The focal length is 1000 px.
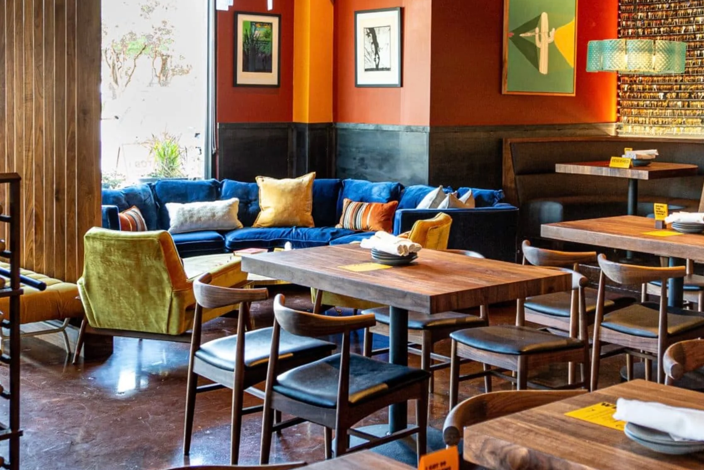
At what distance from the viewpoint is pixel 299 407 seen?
11.6ft

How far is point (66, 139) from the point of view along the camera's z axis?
5.91m

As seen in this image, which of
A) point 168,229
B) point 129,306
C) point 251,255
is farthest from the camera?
point 168,229

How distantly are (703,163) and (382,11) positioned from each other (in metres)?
3.18

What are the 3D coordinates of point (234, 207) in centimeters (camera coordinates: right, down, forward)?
(-96, -24, 839)

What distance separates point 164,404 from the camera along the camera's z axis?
4.99 metres

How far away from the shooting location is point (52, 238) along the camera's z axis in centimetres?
612

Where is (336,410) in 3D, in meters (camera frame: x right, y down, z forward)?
(-0.04, 0.58, 3.43)

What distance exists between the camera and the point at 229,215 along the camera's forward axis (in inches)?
329

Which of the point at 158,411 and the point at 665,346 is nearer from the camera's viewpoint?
the point at 665,346

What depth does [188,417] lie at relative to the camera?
4.21 m

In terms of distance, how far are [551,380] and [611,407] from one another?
3.14m

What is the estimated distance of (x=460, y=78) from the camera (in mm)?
8593

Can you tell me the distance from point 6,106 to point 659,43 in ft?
16.3

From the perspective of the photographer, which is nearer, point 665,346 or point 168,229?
point 665,346

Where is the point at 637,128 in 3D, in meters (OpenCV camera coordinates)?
(2.84, -1.05, 9.75)

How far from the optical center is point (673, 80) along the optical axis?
9435 millimetres

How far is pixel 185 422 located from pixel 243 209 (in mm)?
4566

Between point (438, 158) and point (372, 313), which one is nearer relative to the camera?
point (372, 313)

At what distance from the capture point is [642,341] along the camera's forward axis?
4.14 m

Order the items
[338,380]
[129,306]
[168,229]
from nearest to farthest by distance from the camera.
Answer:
1. [338,380]
2. [129,306]
3. [168,229]

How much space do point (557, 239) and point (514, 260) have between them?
226 centimetres

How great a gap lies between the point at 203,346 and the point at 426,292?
113cm
